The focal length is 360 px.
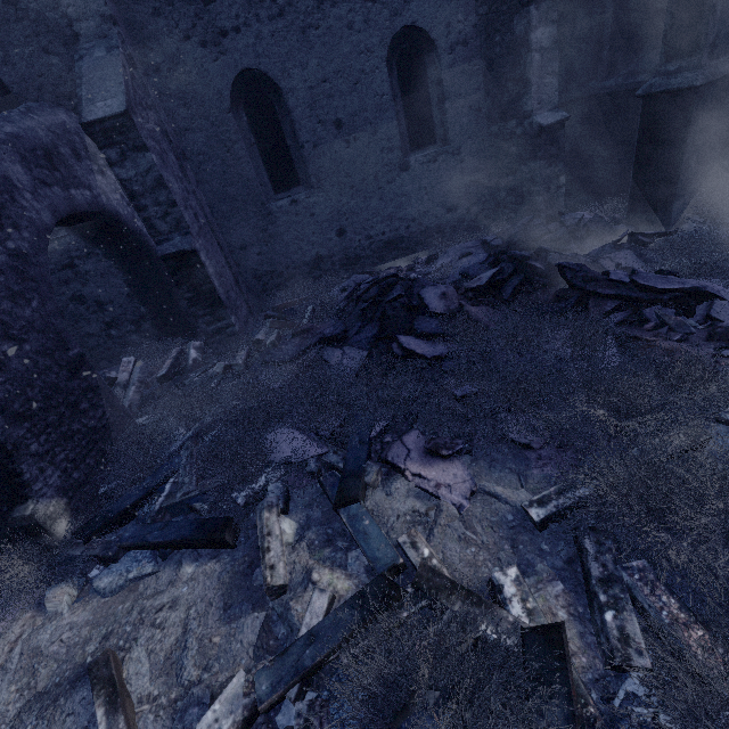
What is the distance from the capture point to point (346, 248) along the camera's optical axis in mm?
8070

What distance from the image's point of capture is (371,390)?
4.57 meters

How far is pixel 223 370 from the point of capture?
597 centimetres

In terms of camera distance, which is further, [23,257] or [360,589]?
[23,257]

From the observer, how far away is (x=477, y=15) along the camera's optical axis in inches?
251

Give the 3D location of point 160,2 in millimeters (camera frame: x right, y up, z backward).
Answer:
(-3175, 5616, -5660)

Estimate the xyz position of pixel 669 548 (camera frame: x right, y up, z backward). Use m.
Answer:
(2.04, -1.23, -2.44)

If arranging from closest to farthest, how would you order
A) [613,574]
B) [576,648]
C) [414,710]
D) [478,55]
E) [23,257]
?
[414,710]
[576,648]
[613,574]
[23,257]
[478,55]

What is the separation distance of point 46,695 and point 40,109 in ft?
23.1

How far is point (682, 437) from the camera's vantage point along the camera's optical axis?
10.1 ft

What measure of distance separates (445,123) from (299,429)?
6756mm

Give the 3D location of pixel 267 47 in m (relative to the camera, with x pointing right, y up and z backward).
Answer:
(-1.64, 5.34, -6.14)

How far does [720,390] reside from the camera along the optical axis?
341 centimetres

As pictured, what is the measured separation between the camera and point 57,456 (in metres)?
4.06

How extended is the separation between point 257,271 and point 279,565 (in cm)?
641

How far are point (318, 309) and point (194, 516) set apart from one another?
3.97 metres

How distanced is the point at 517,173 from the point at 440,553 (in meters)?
7.19

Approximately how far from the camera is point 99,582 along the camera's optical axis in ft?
11.5

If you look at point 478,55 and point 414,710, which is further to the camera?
point 478,55

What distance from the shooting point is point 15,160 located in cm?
446

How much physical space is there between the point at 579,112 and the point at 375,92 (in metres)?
4.24

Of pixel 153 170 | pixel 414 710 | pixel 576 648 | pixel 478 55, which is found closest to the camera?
pixel 414 710

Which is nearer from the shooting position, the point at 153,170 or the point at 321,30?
the point at 153,170
